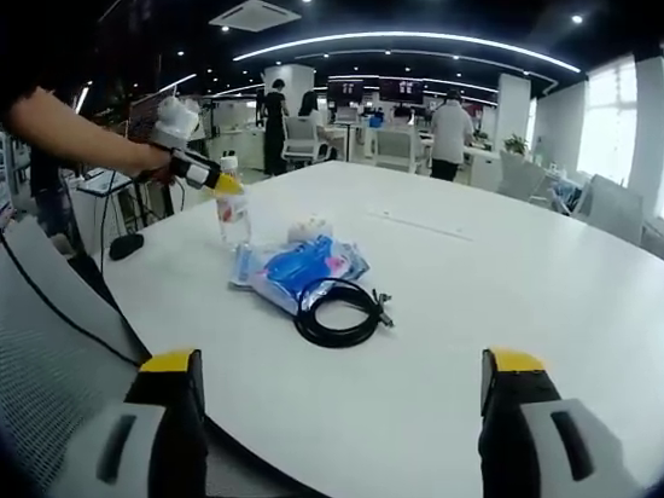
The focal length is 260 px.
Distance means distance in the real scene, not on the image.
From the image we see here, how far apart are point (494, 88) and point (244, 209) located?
652.5cm

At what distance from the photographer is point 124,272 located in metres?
0.38

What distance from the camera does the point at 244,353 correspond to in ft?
0.89

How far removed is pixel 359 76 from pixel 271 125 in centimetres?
325.1

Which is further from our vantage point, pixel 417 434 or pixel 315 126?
pixel 315 126

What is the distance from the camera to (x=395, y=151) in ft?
8.18

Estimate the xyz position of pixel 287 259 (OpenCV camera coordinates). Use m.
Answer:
(-0.065, 0.015, 0.371)

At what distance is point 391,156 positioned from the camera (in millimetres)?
2540

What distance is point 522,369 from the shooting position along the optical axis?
71mm

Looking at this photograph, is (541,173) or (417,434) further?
(541,173)

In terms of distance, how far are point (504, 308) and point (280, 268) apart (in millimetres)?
355

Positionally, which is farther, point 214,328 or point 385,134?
point 385,134

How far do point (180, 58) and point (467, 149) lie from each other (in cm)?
572.1

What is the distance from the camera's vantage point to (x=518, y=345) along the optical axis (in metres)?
0.27

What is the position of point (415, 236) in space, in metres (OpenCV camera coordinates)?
(0.188, -0.028, 0.552)

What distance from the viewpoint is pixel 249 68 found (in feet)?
16.04

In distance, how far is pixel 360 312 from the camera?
0.34 meters

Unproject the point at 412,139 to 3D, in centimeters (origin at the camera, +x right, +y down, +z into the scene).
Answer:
(80.5, -110.3, 231.9)

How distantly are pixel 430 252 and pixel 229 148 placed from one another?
539.7cm

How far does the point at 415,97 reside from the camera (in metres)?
2.75

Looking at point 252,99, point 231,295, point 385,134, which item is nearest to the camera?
point 231,295

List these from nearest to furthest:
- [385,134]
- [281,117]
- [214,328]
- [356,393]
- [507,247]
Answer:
[356,393], [214,328], [507,247], [385,134], [281,117]

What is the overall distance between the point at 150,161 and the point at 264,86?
6286 mm
